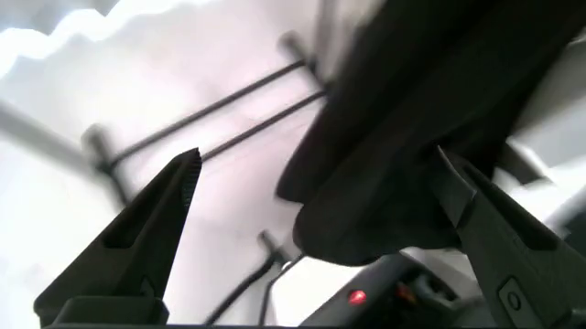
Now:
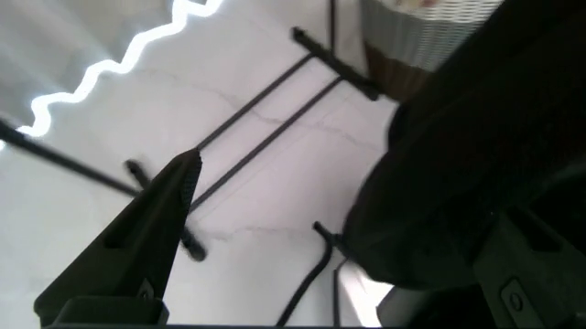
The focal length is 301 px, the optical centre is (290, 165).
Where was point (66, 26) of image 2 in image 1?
out of view
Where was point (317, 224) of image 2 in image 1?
[265, 232]
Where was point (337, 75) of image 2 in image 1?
[320, 89]
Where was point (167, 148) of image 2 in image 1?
[134, 124]
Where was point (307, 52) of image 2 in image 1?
[295, 60]
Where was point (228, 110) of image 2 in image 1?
[205, 99]
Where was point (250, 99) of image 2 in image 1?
[230, 93]
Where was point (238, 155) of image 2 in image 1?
[205, 147]
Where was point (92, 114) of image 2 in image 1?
[61, 71]
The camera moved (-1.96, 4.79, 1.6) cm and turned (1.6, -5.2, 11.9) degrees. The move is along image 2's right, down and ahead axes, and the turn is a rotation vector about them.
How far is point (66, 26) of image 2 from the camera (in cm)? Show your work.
Match in image 1: out of view, so can't triangulate
Depth ≈ 88.1 cm
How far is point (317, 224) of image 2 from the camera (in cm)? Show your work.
Match in image 1: (265, 232)
Lens distortion: small
With the camera's turn undone = (265, 232) rotated by (-1.6, 5.2, -11.9) degrees = (307, 242)
Shift in y = 242 - 224 = 18 px
Pixels from centre = 242 - 165 = 77 px
Depth = (focal length * move down - pixels from centre * move ahead) / shift = (301 * 4.79 - 77 * 1.6) / 18 = (1441.79 - 123.2) / 18 = 1318.59 / 18 = 73.3 cm
